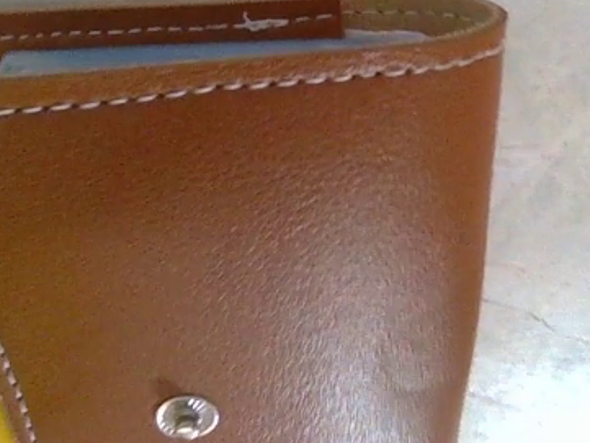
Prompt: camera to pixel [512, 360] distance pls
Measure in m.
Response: About 0.130 meters

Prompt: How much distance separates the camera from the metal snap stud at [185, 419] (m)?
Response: About 0.093 meters

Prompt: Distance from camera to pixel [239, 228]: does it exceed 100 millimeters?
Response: Nope

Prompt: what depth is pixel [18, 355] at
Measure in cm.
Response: About 8.5 centimeters

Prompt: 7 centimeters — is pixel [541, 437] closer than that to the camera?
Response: Nope

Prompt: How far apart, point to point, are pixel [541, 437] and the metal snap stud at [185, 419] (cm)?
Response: About 8.8 centimeters

